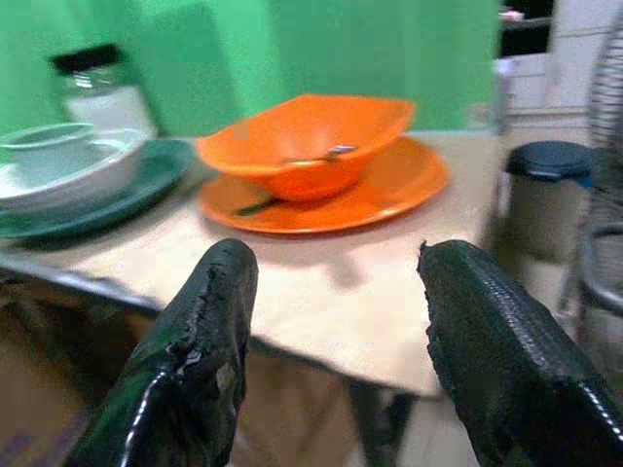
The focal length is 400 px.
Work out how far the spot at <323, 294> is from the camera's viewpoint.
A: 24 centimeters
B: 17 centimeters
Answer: A
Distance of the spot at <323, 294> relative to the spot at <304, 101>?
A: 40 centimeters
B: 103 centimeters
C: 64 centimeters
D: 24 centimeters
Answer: D
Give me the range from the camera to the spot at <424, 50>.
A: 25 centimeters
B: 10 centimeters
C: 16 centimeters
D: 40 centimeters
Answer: D
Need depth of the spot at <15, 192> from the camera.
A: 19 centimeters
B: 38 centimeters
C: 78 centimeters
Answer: B
